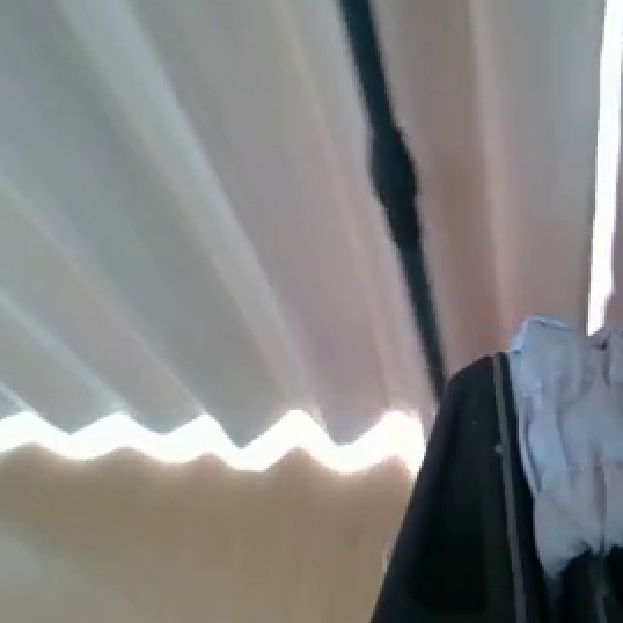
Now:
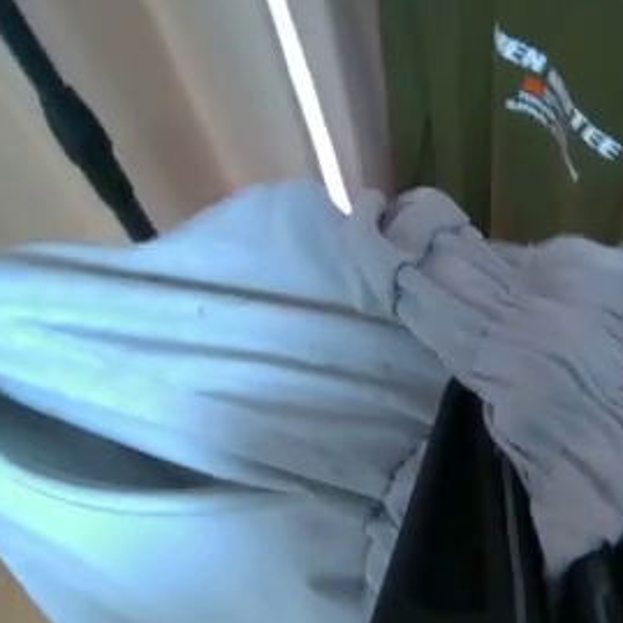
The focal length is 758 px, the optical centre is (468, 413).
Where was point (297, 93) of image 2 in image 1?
[604, 163]
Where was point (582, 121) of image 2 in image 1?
out of view
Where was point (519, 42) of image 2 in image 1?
out of view
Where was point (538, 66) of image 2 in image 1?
out of view
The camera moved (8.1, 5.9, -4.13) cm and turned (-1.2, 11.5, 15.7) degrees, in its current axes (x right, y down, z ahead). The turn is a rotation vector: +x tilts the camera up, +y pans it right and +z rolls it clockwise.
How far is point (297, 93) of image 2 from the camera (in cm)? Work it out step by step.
Same point in image 1: (604, 163)
Lens distortion: small
Without the rotation = (604, 163) rotated by (1.2, -11.5, -15.7) degrees = (378, 140)
Disparity in x = 378 - 297 = 81 px
Pixels from centre = 378 - 468 = -90 px
Depth = (focal length × move right - pixels from centre × move ahead) / disparity = (758 × 8.1 - (-90) × (-4.13)) / 81 = (6139.8 - 371.7) / 81 = 5768.1 / 81 = 71.2 cm
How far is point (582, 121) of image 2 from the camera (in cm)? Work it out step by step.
Same point in image 1: out of view, so can't triangulate
Depth by eye ≈ 56.1 cm
